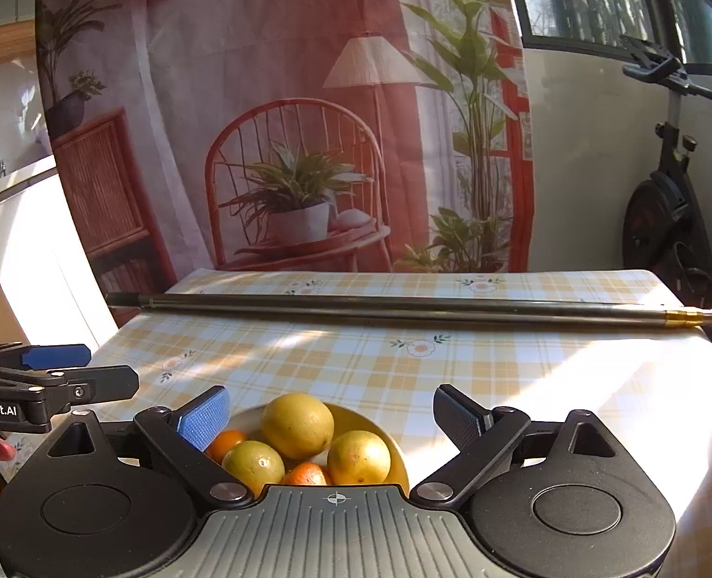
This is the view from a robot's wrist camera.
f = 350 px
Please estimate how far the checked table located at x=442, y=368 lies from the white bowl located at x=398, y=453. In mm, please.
135 millimetres

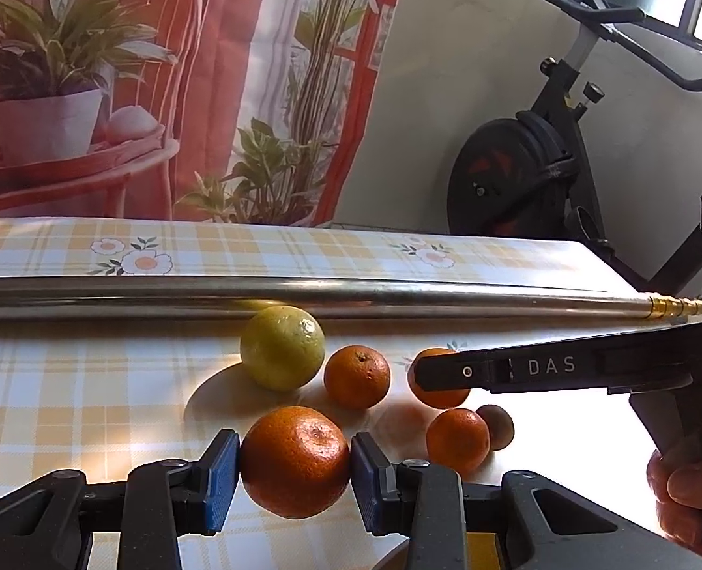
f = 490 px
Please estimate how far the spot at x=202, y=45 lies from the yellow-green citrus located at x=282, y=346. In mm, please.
537 millimetres

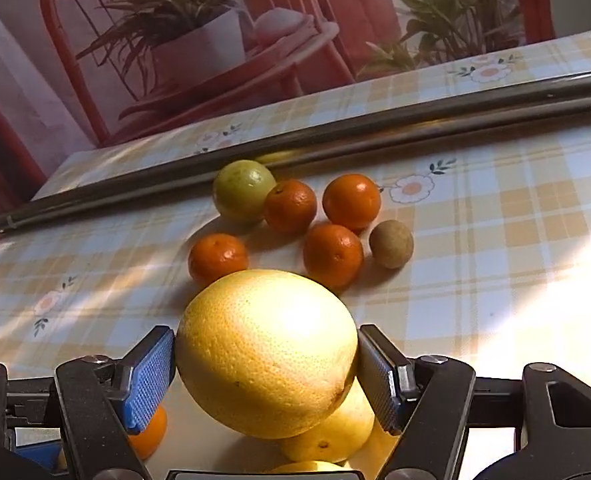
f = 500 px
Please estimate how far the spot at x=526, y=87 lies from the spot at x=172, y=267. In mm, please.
295 millimetres

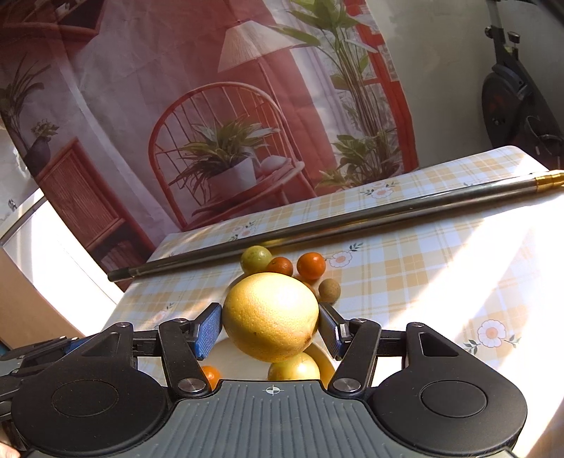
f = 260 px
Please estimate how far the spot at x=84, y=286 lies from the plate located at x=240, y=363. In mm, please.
1244 millimetres

